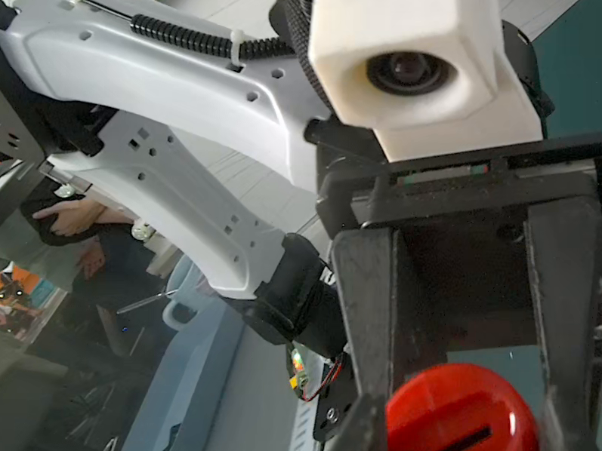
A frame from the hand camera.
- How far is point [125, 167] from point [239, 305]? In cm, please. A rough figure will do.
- about 18 centimeters
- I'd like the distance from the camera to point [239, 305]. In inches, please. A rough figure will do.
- about 22 inches
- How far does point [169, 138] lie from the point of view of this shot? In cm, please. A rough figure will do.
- about 45 centimeters
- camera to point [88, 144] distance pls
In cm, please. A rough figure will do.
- about 40 centimeters
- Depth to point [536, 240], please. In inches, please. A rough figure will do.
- about 5 inches
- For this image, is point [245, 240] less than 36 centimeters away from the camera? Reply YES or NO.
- NO
